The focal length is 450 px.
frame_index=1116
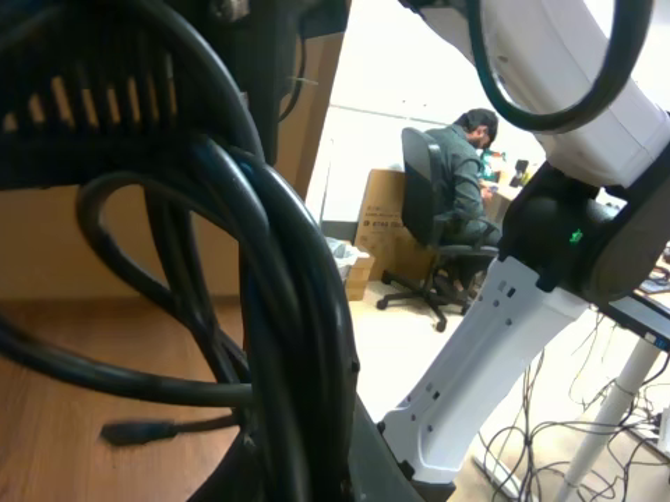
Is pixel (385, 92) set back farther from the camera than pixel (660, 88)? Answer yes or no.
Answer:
no
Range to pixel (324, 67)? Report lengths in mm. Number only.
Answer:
765
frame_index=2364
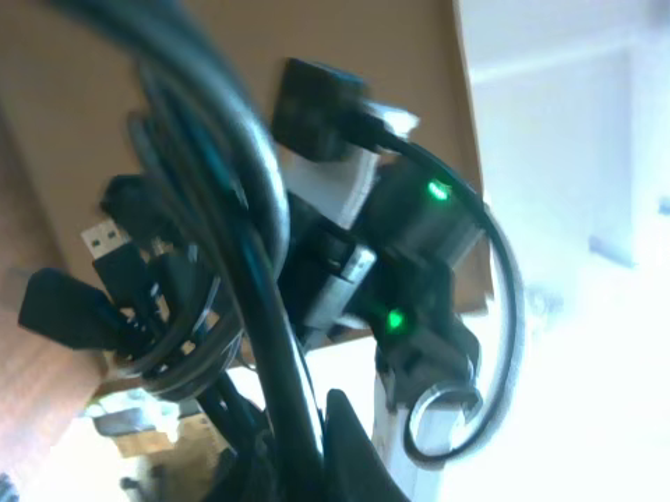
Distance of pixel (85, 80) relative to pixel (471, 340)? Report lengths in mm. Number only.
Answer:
771
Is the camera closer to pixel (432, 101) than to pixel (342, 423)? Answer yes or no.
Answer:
no
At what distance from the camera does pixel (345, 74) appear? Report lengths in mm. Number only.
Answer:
219
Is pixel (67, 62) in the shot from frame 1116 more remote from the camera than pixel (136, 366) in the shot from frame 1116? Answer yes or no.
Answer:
no
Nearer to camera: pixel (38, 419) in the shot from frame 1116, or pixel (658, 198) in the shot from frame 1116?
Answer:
pixel (658, 198) in the shot from frame 1116
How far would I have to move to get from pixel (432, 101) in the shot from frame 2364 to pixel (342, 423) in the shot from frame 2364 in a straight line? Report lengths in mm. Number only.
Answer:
827
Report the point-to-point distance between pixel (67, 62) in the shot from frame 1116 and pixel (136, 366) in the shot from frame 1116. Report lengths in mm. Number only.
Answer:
670
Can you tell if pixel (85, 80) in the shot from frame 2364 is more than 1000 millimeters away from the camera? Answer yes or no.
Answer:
no
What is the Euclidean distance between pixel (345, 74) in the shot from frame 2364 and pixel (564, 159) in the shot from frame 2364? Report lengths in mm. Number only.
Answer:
2425
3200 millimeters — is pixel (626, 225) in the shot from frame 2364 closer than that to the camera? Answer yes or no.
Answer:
yes
